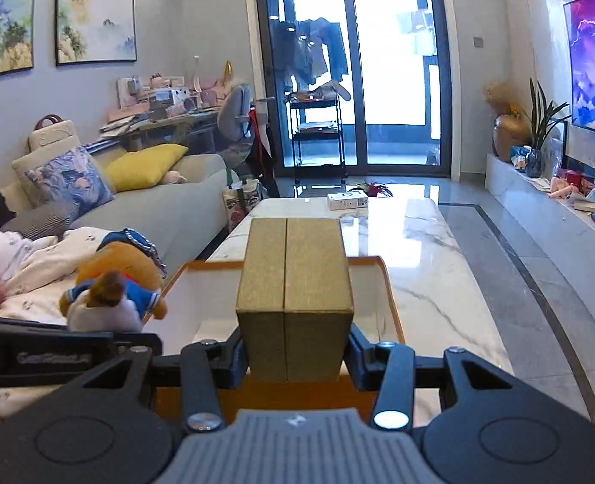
[request] Assess if the surface at (377,173) is at a larger distance from the camera than the surface at (474,305). (yes/no)
[reply] yes
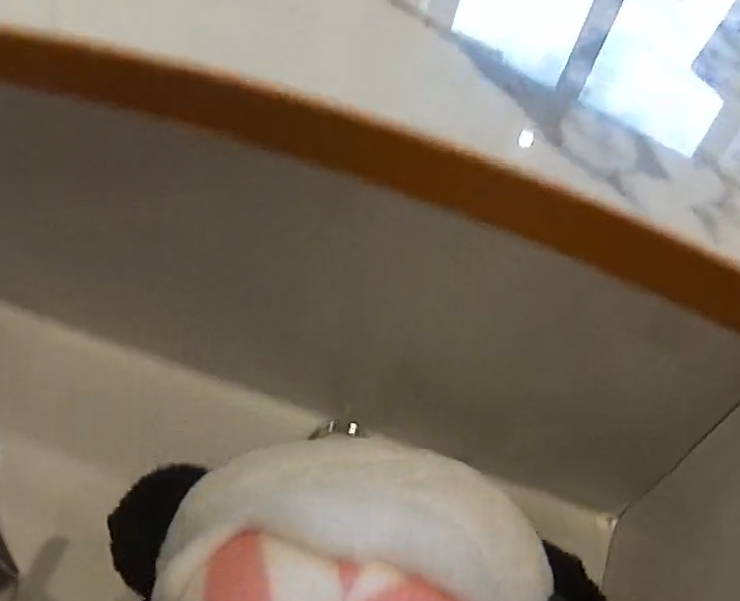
[request] Assess if the surface at (642,365) is at a larger distance from the camera than the surface at (428,92). (yes/no)
[reply] no
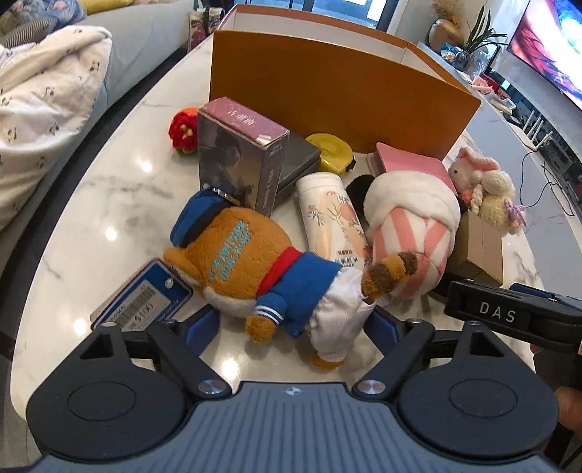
[request] Assess if the surface at (393,356) is at a larger distance from the camera than the surface at (258,328). (yes/no)
[reply] no
